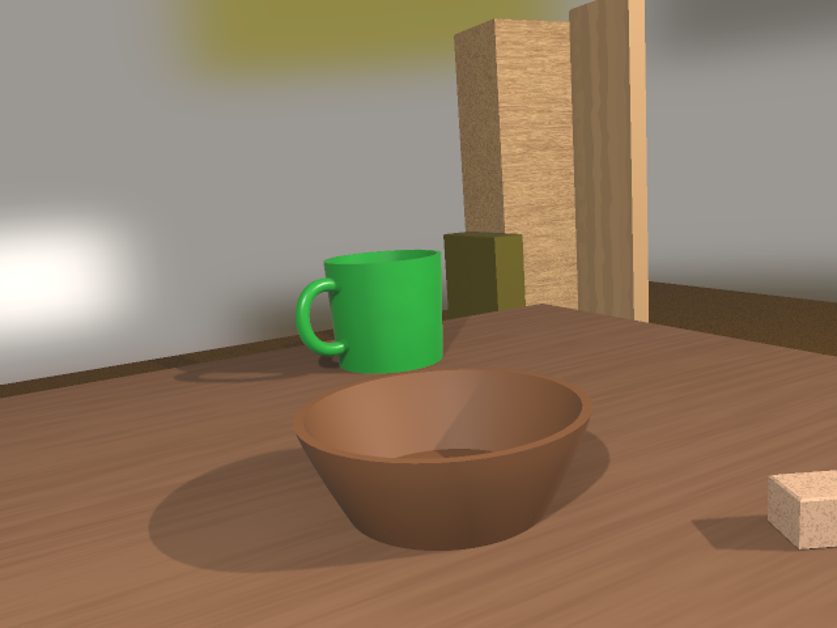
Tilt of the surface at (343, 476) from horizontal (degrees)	68
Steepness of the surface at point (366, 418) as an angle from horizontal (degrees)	66
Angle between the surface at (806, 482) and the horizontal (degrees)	0
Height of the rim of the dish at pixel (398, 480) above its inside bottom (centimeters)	3.5
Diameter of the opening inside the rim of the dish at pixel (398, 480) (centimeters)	11.6
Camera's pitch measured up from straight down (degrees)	80
